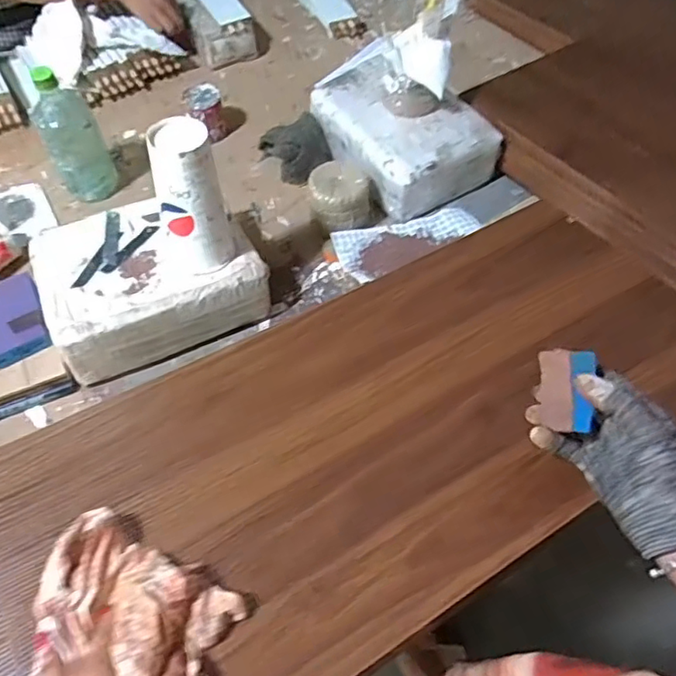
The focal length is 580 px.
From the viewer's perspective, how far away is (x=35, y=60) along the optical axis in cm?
108.5

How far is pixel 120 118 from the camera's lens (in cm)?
110.8

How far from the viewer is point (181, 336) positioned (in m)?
0.733

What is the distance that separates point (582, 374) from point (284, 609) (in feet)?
0.944

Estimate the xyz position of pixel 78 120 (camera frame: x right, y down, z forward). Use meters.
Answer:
(-0.371, -0.311, 0.825)

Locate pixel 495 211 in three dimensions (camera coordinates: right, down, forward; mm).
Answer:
(284, -228, 1038)

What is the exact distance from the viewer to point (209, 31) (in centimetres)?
112.1

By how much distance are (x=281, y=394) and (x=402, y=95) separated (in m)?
0.588

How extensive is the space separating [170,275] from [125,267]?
6.1 cm

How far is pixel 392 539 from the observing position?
474 mm

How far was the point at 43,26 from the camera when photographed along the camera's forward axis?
1048 millimetres

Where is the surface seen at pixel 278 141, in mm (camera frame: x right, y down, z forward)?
(-97, -322, 944)

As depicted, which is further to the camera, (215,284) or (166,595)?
(215,284)

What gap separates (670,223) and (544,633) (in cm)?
75.6

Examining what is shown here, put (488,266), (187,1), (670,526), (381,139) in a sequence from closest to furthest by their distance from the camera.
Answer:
(670,526), (488,266), (381,139), (187,1)

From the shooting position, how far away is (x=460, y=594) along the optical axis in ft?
1.473

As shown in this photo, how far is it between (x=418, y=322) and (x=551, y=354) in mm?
207

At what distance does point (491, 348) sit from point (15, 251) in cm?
69.2

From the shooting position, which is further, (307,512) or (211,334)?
(211,334)

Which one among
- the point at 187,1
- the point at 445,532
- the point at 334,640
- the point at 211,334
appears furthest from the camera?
the point at 187,1

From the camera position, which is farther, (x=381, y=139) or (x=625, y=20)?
(x=625, y=20)

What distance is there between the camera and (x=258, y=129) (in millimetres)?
1059

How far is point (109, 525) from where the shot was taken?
45.7 cm
